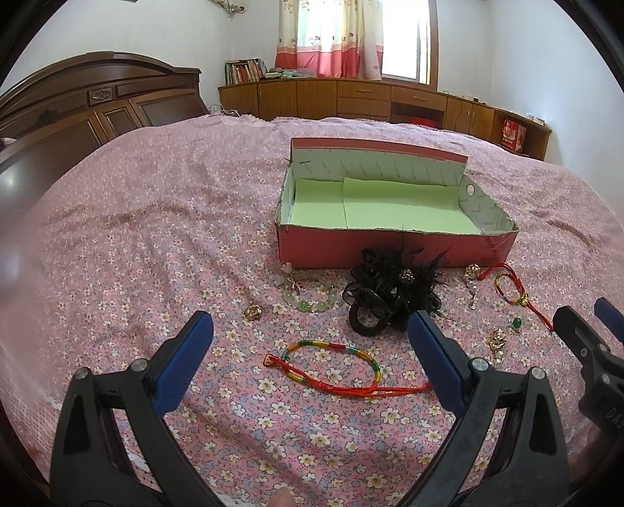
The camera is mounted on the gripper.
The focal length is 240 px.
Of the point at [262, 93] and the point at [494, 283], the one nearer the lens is the point at [494, 283].
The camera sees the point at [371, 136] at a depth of 56.3 cm.
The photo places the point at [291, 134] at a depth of 58.2 cm.
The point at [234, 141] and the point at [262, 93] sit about 177.9 cm from each other.
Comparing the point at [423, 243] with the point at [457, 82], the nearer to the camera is the point at [423, 243].
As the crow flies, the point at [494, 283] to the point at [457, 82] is 299.8 cm.
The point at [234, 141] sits 57.4 cm from the camera.
